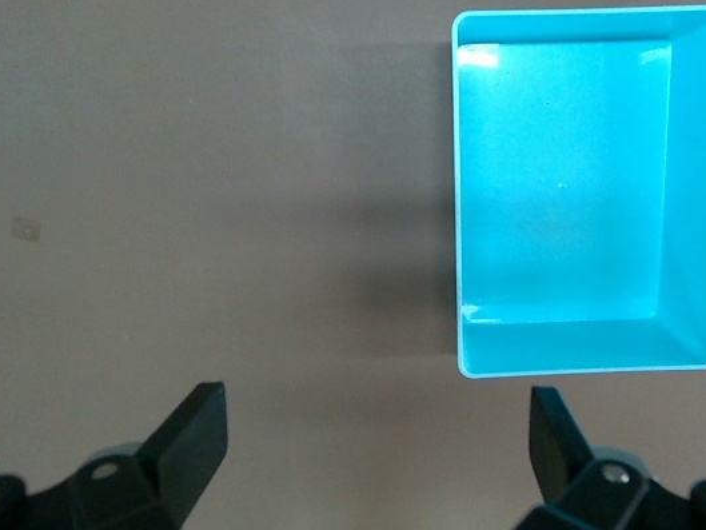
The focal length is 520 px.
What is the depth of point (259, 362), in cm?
57.1
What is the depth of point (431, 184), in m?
0.539
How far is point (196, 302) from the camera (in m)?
0.559
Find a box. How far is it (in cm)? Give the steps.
Position in the image: (702, 182)
Endpoints: (598, 9), (605, 372)
Size in pixels = √((605 − 598)² + (372 − 9)²) = 363 px
Physical size ≈ 31.6 cm
Depth = focal length × physical size / size in pixels = 520 × 31.6 / 363 = 45.3 cm
